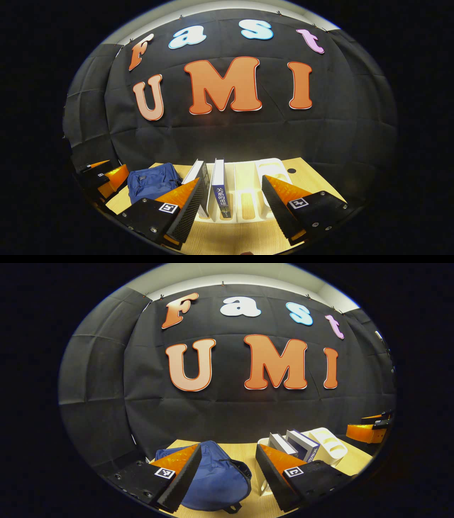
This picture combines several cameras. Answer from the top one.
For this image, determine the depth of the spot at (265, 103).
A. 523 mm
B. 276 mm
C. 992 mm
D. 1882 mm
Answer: A.
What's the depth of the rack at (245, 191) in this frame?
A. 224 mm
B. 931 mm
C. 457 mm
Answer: C.
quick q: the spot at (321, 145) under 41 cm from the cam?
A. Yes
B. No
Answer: B.
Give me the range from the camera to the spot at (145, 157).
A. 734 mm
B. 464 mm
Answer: A.
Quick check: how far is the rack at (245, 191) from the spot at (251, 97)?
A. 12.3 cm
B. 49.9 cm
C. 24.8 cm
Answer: B.
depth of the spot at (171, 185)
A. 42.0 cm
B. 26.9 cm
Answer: A.
